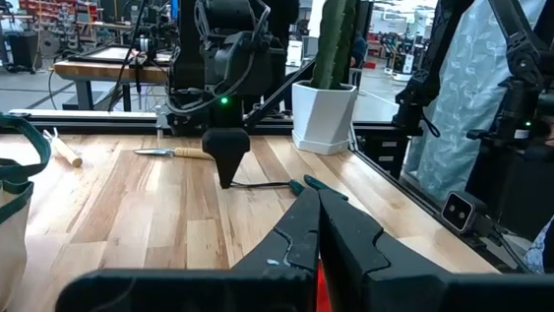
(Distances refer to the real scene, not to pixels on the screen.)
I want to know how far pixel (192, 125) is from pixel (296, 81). My estimate is 26.1 centimeters.
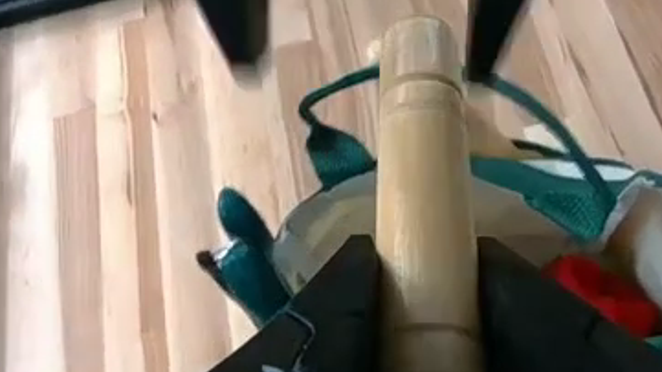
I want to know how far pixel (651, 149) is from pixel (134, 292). My estimate is 36.7 centimeters.
